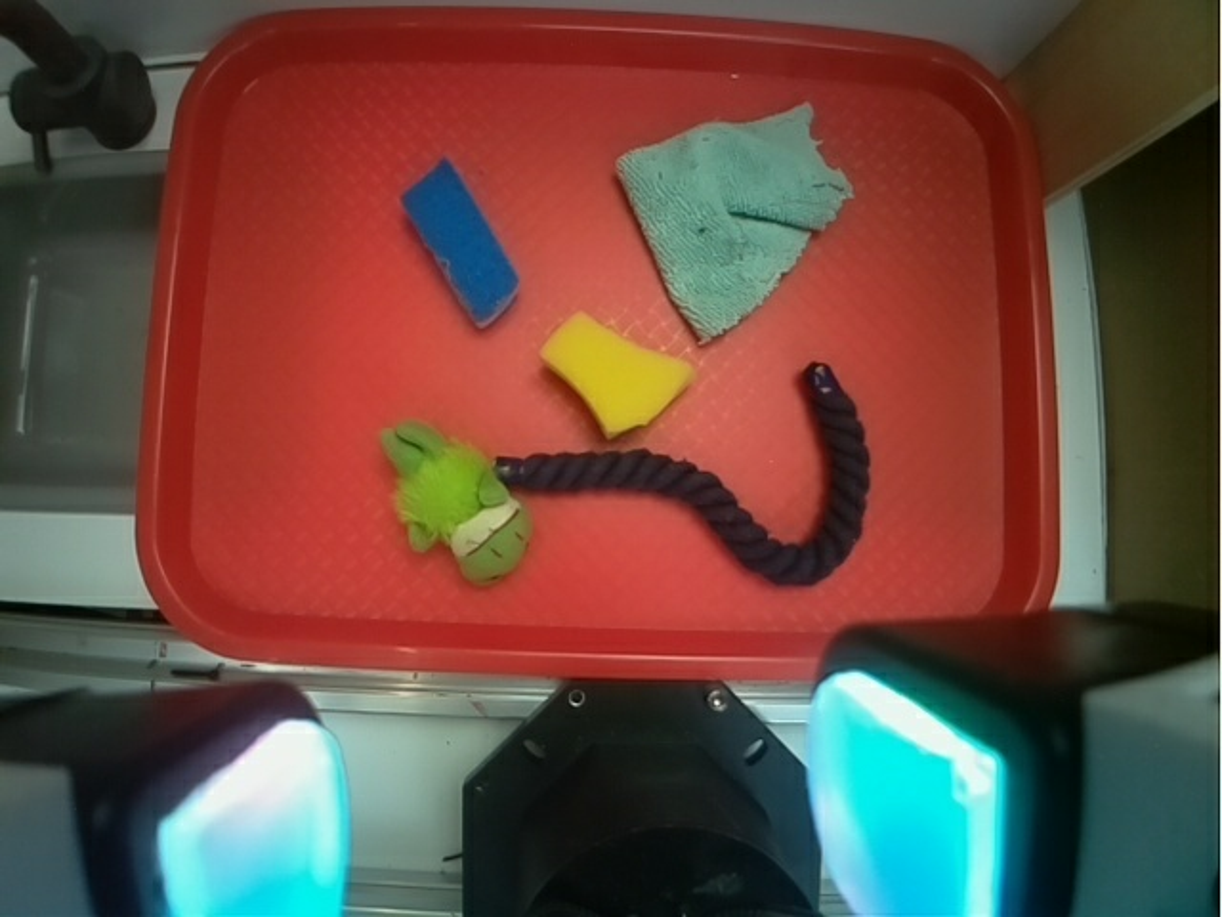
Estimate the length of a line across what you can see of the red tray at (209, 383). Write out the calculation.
Real size ≈ 39.3 cm
Edge pixels: (151, 330), (1051, 361)
Size in the image = √((1051 − 151)² + (361 − 330)²) = 901 px
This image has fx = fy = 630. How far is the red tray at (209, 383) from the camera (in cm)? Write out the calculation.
Depth = focal length × real size ÷ size in the image = 630 × 39.3 ÷ 901 = 27.5 cm
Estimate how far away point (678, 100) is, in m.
0.28
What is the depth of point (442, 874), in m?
0.26
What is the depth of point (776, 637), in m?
0.26
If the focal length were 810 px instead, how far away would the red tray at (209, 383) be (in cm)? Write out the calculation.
Depth = focal length × real size ÷ size in the image = 810 × 39.3 ÷ 901 = 35.3 cm
